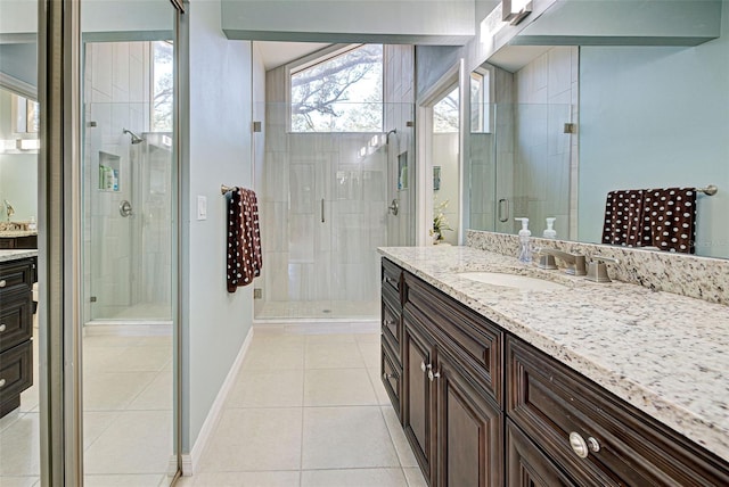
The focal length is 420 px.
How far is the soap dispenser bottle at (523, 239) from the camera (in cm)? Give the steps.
Edge pixels: (522, 217), (526, 262)
Physical span ≈ 21.1 cm
Span in the image = √((526 − 522)² + (262 − 217)²) = 45 px
Distance from the camera = focal length × physical span ÷ span in the image = 420 × 21.1 ÷ 45 = 196.9 cm
